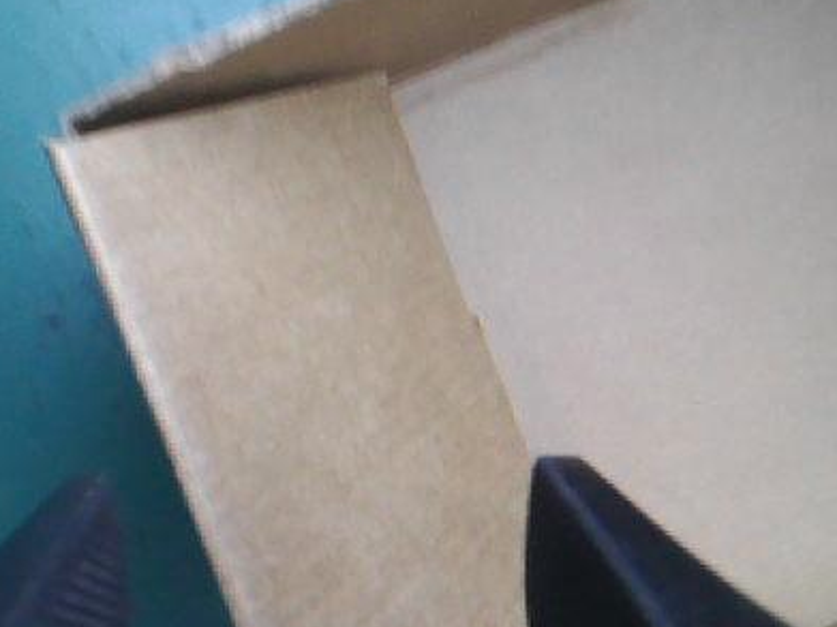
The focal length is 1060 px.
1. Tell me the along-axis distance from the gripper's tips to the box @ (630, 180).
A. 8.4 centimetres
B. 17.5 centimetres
B.
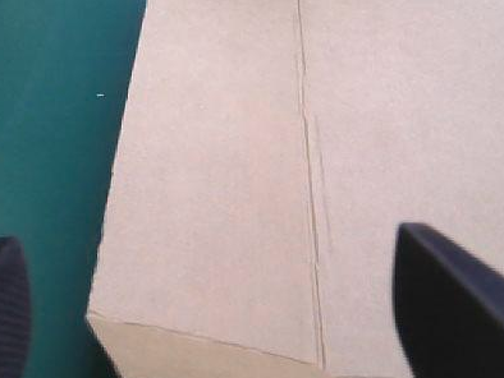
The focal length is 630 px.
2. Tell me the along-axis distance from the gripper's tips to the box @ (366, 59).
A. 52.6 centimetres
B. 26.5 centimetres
B.
